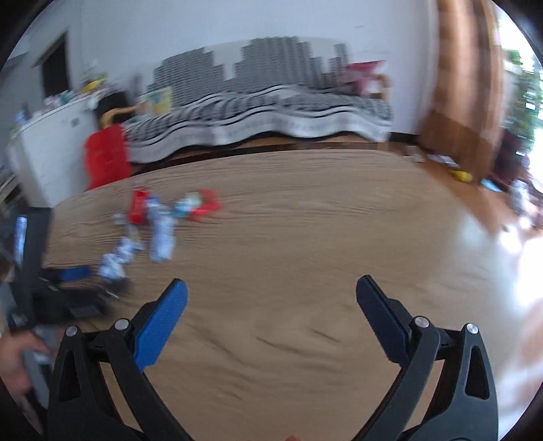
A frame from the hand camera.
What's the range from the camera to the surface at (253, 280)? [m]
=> 0.210 m.
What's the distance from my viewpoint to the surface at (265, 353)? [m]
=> 0.152 m.
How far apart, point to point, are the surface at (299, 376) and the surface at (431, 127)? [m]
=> 2.227 m.
